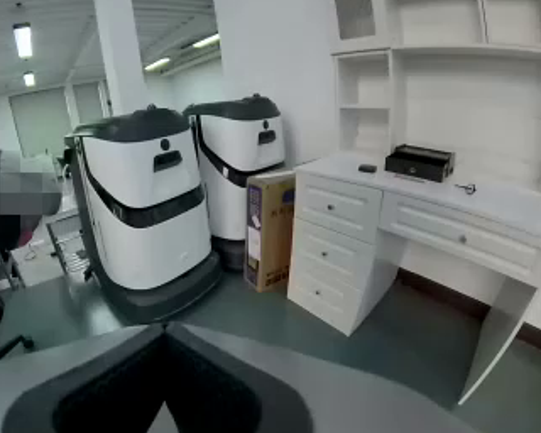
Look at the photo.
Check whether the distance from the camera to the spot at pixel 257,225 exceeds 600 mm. yes
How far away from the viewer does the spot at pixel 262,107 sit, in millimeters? 1482
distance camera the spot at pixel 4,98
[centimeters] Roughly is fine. 313
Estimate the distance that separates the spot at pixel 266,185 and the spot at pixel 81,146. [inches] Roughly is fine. 35
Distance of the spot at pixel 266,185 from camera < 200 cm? yes
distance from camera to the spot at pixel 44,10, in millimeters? 1612
